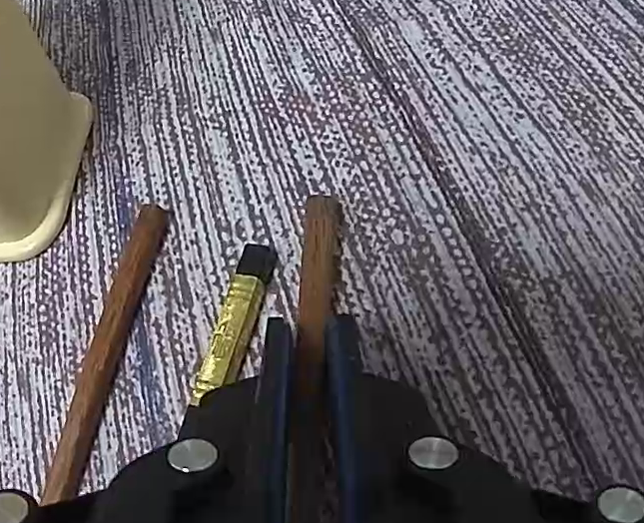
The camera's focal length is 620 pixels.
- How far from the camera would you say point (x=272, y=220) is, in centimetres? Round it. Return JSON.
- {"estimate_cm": 15}
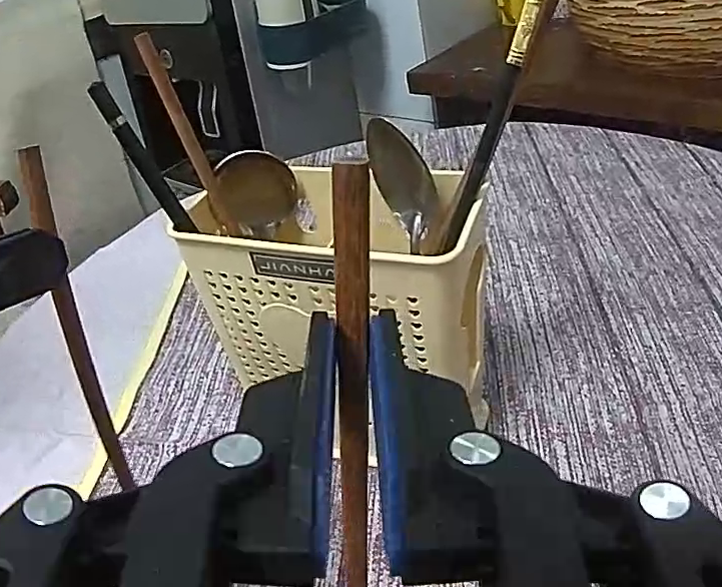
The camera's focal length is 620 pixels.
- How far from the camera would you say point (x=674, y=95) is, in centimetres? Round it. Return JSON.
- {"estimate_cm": 67}
